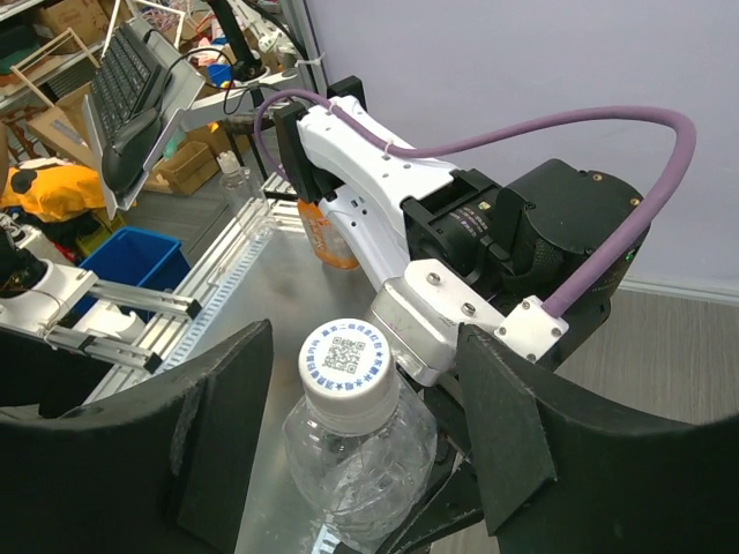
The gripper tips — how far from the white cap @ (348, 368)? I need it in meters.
The distance from the fingertips to the white cap @ (348, 368) is 0.020 meters.
